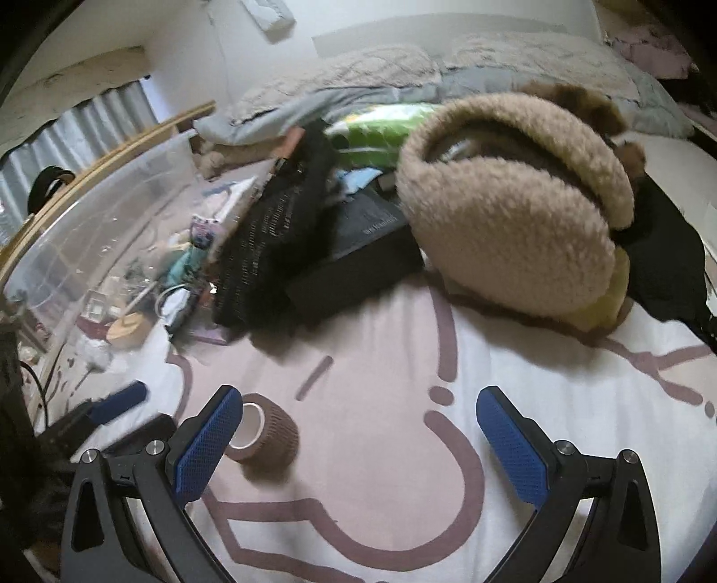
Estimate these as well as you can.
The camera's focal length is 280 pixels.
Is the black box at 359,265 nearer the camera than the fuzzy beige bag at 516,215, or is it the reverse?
fuzzy beige bag
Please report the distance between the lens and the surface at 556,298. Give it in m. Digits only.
0.119
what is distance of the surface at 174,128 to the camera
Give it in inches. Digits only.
29.1
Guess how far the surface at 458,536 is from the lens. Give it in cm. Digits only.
9.0
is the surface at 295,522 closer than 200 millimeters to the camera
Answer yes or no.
Yes.
